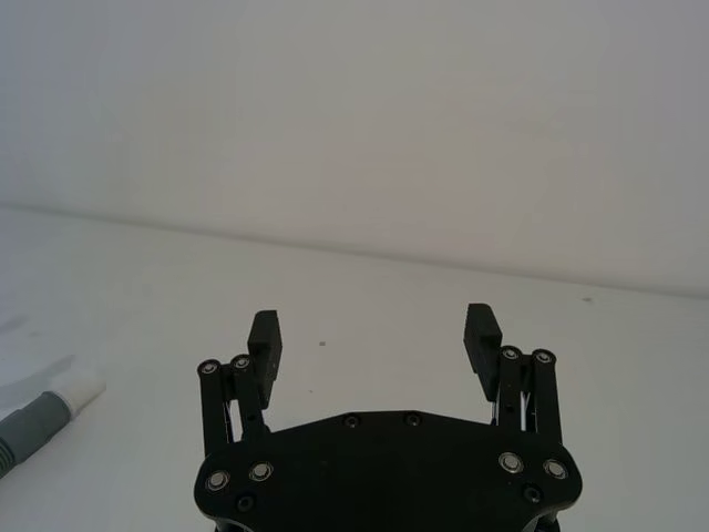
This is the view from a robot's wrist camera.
**In the actual world, the spot at (x=36, y=356) is how far from the spot at (x=54, y=222) in mm? Format: JSON**
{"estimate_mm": 238}

**In the actual world, the spot at (x=186, y=470) is how far from the spot at (x=569, y=214) in mm? Format: JSON**
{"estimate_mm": 379}

**In the actual world, the spot at (x=527, y=191) is how far from the spot at (x=114, y=423) in mm? Format: JSON**
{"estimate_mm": 382}

**Estimate how far from the lens the spot at (x=569, y=214) is. Report lengths in mm. Format: JSON**
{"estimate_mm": 410}

**which is deeper the spot at (x=186, y=470) or the spot at (x=54, y=222)
Format: JSON**
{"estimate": "spot at (x=54, y=222)"}

**How far into the scene is the spot at (x=527, y=191), counting from the camera in mm? Format: JSON**
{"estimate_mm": 407}

**Depth-wise, how much farther is the spot at (x=36, y=356) than the spot at (x=114, y=423) in mm? Format: JSON**
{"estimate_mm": 46}

